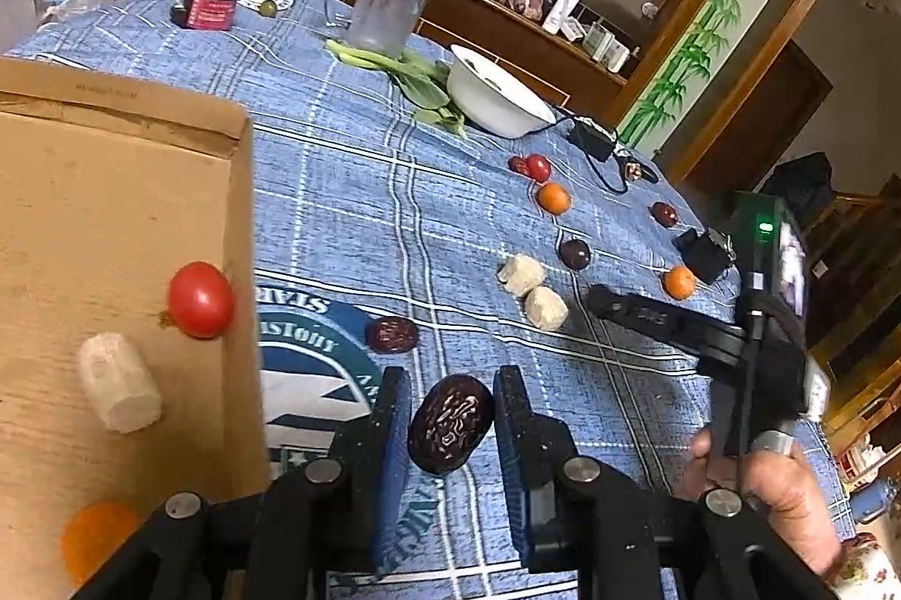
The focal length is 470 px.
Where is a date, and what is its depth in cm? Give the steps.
Location: (456, 412)
Endpoints: (420, 405), (478, 443)
Size in the image = √((478 - 420)² + (443 - 405)²) = 69 px
Actual size ≈ 1.8 cm
Depth = focal length · actual size / size in the image = 470 · 1.8 / 69 = 12.3 cm
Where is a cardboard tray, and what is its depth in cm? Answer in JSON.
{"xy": [72, 187], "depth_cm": 18.9}
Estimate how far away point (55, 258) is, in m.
0.159
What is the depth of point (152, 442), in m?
0.140
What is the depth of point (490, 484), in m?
0.204
